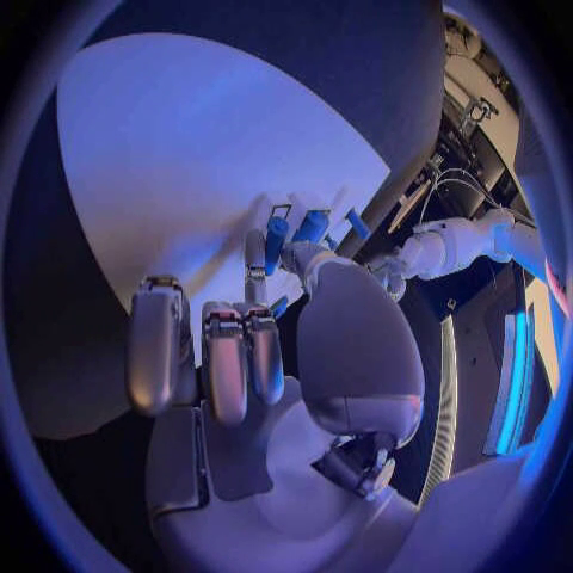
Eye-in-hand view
What's the spatial distance between pixel (197, 199) and pixel (229, 146)? Give it in centimetres. Roughly is fine. Answer in a sentence. The distance of pixel (197, 199) from pixel (229, 146) is about 3 centimetres.
Camera distance of pixel (221, 161)? Give it in centimetres. Roughly is fine. Answer in a sentence. Along the camera's viewing axis, pixel (221, 161) is 7 centimetres out.
Pixel (315, 160) and pixel (229, 146): which of them is farther from the lens? Answer in a sentence. Checking pixel (315, 160) against pixel (229, 146), the farther from the camera turns out to be pixel (315, 160).
